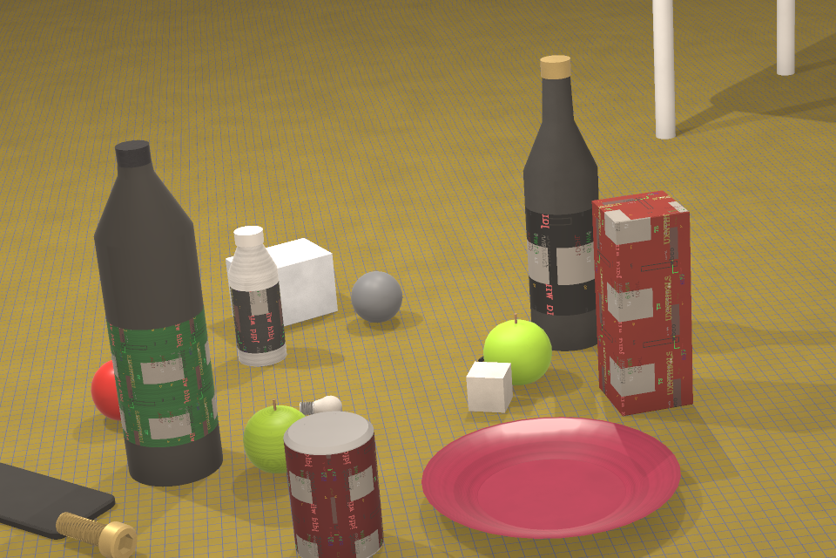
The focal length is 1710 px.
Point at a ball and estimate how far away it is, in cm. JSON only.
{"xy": [376, 296], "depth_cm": 185.8}
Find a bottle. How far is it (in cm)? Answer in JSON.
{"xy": [157, 327], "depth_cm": 150.7}
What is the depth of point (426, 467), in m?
1.510
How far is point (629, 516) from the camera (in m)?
1.418
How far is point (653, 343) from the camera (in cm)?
160.9
